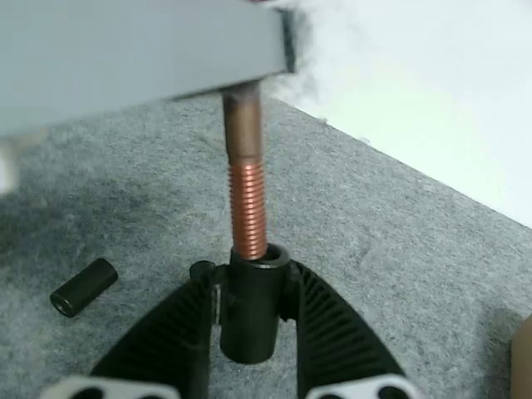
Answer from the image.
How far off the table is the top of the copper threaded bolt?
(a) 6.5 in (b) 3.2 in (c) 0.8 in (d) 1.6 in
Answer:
a
